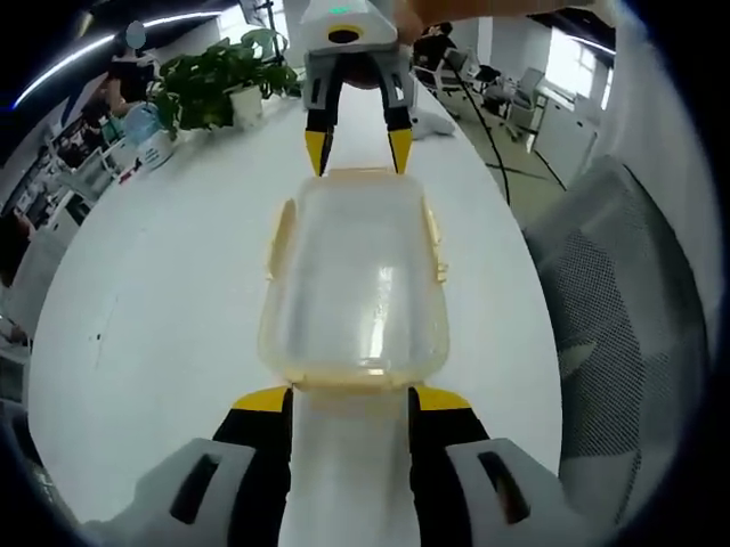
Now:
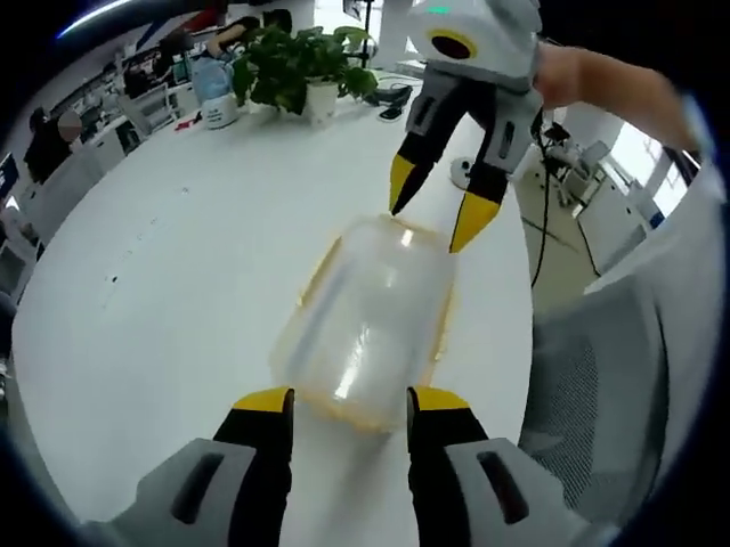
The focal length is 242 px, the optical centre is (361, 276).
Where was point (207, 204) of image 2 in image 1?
[165, 234]
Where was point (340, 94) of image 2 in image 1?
[264, 95]
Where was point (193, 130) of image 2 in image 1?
[136, 176]
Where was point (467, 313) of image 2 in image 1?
[453, 246]
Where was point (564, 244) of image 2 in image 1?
[527, 175]
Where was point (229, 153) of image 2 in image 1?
[175, 183]
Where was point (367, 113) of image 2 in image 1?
[296, 105]
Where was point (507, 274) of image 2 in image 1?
[479, 200]
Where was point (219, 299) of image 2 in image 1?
[199, 316]
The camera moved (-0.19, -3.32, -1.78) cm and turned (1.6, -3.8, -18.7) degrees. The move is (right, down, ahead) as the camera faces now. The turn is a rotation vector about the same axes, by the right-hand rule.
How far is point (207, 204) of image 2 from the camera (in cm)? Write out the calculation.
Same point in image 1: (165, 234)
Lens distortion: too large to triangulate
Depth by eye ≈ 32.9 cm
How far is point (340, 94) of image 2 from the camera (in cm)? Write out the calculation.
Same point in image 1: (264, 95)
Lens distortion: too large to triangulate
Depth by eye ≈ 48.7 cm
